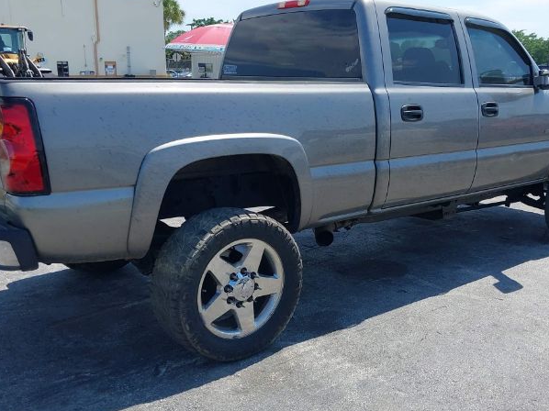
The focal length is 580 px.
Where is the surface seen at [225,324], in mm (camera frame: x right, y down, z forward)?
(-275, 672, 3303)

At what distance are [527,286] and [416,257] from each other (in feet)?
3.25

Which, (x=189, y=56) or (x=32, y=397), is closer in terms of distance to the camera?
(x=32, y=397)

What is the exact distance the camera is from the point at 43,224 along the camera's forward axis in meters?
2.64

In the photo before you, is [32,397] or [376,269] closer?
[32,397]

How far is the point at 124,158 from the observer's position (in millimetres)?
2735

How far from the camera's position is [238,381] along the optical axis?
300 centimetres

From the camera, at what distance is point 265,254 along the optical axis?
10.7ft

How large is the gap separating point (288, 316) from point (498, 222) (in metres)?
3.77

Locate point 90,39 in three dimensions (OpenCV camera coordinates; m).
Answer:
(-10.98, -9.91, 35.57)

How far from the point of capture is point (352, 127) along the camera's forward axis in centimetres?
349

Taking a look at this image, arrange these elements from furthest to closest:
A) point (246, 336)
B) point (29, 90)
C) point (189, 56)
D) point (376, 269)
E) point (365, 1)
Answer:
point (189, 56) → point (376, 269) → point (365, 1) → point (246, 336) → point (29, 90)

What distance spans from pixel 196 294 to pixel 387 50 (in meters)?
2.01

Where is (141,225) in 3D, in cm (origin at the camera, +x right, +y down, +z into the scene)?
(-64, 10, 288)

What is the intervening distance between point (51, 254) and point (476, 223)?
4.71m

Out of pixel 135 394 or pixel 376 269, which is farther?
pixel 376 269

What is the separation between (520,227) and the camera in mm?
6022

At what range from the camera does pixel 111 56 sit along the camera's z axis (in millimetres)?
36605

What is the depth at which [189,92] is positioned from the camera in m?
2.93

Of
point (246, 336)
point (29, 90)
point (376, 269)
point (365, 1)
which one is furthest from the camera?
point (376, 269)

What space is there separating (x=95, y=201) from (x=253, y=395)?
1199mm

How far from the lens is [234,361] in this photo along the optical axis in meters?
3.17

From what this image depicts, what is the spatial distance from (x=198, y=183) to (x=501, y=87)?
8.47 ft
